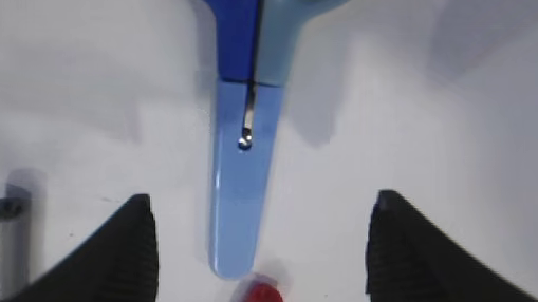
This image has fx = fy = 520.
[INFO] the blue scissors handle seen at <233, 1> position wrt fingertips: left 0.6 cm, then up 4.1 cm, then forward 2.9 cm
